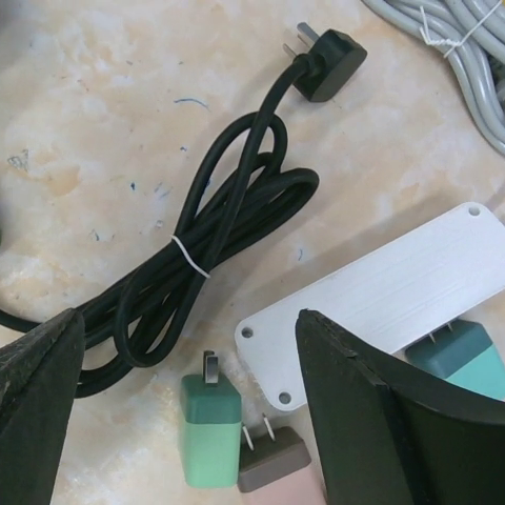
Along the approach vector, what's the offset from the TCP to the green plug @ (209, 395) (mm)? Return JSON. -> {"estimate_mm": 10}
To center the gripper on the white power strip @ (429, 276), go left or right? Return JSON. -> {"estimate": "right"}
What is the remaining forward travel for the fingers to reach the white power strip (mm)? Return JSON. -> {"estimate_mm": 62}
